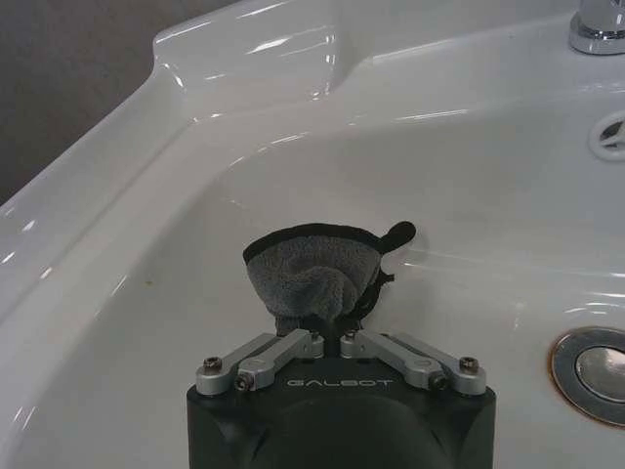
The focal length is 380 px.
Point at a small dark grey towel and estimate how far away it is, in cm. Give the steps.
Pixel: (315, 269)
Endpoints: (326, 223), (343, 317)
Span in the image = √((343 − 326)² + (317 − 223)²) = 96 px
True span ≈ 5.5 cm
Distance from the camera = focal length × true span ÷ span in the image = 380 × 5.5 ÷ 96 = 21.8 cm
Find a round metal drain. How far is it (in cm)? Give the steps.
Pixel: (589, 356)
Endpoints: (587, 327), (587, 413)
Span in the image = 413 − 327 = 86 px
True span ≈ 5.3 cm
Distance from the camera = focal length × true span ÷ span in the image = 380 × 5.3 ÷ 86 = 23.4 cm
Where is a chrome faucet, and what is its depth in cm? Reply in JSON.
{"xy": [598, 26], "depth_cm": 21.4}
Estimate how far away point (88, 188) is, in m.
0.325
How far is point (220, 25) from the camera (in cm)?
36.3
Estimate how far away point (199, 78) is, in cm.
38.4
